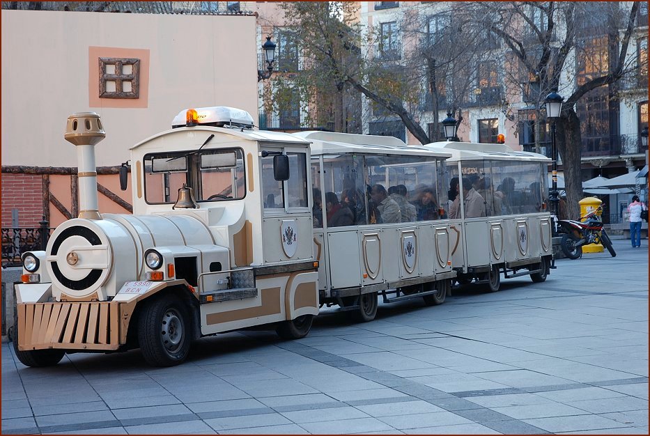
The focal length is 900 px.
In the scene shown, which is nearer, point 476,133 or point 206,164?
point 206,164

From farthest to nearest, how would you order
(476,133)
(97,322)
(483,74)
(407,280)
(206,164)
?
(476,133) → (483,74) → (407,280) → (206,164) → (97,322)

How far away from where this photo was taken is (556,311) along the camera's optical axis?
13.4m

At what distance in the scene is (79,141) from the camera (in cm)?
1023

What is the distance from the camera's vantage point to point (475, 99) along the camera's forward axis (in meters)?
43.6

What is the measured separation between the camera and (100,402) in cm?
782

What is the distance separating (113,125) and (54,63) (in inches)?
69.7

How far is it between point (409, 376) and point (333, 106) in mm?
25675

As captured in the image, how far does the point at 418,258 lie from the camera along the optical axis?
575 inches

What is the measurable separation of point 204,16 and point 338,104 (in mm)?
12109

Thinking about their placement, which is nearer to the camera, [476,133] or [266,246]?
[266,246]

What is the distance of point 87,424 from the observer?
6941 mm

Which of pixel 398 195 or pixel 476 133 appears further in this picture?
pixel 476 133

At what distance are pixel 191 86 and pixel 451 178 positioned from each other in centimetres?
651

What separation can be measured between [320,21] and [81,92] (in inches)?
511

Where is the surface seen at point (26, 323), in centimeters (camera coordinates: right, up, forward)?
(-324, -115, 975)

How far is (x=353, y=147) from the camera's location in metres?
13.2

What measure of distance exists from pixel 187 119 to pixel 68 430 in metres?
5.56

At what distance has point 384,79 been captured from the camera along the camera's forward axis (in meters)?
31.2

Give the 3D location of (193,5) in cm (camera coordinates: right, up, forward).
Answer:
(-321, 519, 2191)

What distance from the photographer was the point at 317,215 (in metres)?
12.6

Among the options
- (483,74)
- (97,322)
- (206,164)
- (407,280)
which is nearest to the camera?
(97,322)

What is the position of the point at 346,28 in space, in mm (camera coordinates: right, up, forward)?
(733, 6423, 30500)
